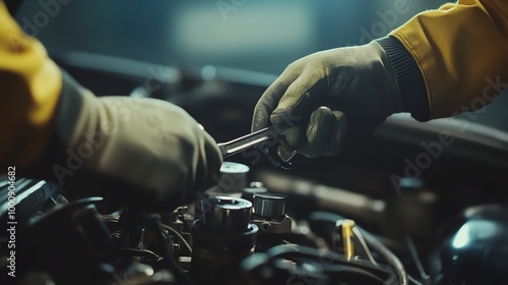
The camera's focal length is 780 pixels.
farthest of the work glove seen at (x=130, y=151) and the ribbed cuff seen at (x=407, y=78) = The ribbed cuff
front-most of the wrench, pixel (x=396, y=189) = The wrench
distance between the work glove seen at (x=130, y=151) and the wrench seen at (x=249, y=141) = 146 mm
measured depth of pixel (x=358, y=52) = 822 mm
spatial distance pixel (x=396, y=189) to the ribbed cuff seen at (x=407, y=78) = 178 mm
